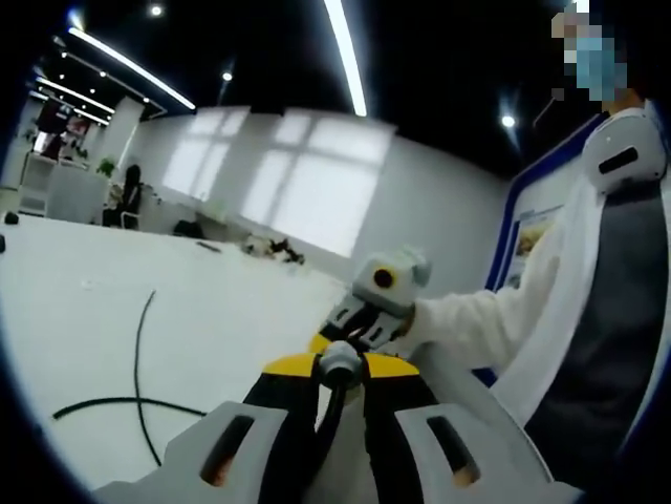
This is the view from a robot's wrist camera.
Has pixel (510, 198) got more than 1 m of space between it and the camera? Write 1 for yes and 0 for no.
Answer: 1
How far is pixel (374, 88) from pixel (223, 121) (meters)?
Answer: Around 2.38 m
I'd like the distance from the camera to pixel (223, 121). Use meters.
Answer: Around 2.76 m
In this image, is pixel (374, 88) over 1 m away from the camera? Write 1 for yes and 0 for no.
Answer: 1
I'd like the distance from the camera to pixel (486, 397). Use meters.
Answer: Around 0.15 m
In three-dimensional space, how far apart are pixel (504, 189) and pixel (510, 198) (meters)?
Answer: Around 0.19 m
Is pixel (447, 162) at less than 1 m from the camera? Write 1 for yes and 0 for no.
Answer: 0
